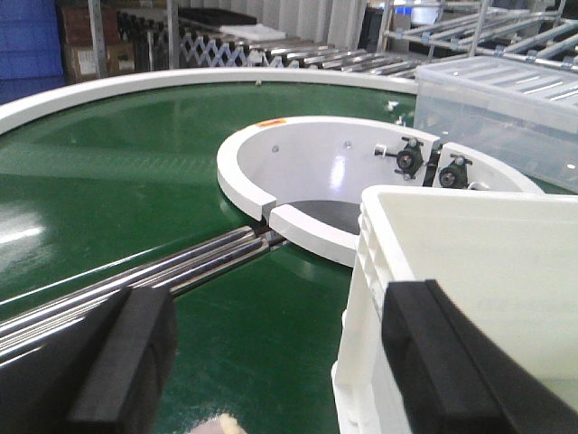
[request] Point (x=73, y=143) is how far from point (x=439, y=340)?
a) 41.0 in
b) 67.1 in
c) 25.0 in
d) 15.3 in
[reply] a) 41.0 in
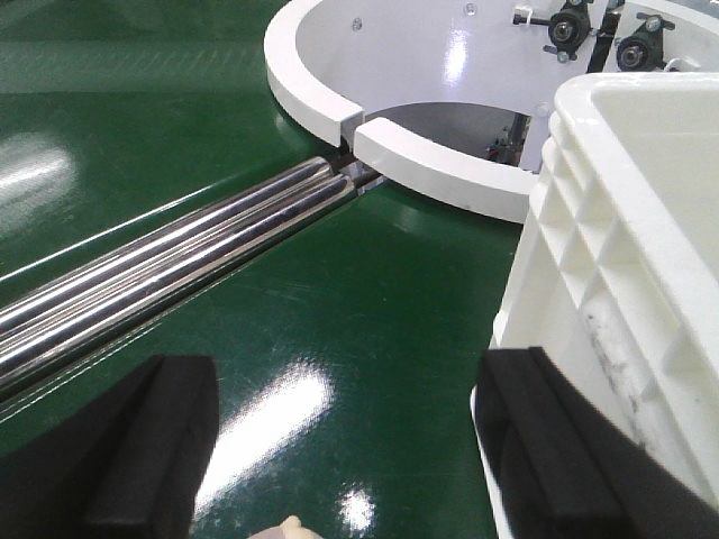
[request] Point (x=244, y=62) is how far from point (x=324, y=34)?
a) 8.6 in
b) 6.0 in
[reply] b) 6.0 in
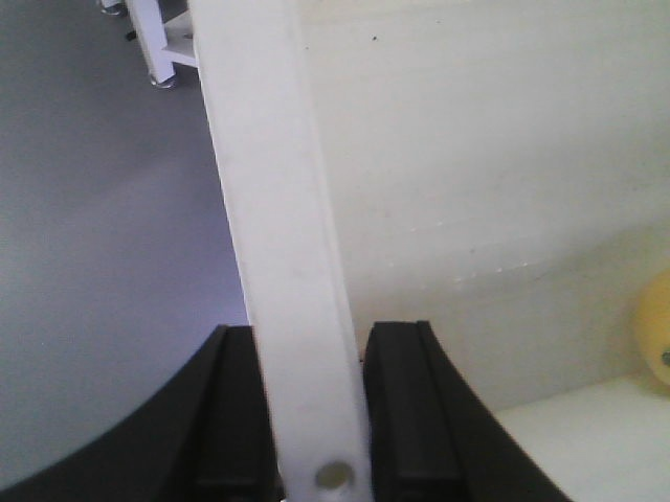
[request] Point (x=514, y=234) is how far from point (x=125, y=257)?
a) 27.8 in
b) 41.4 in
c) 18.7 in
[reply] b) 41.4 in
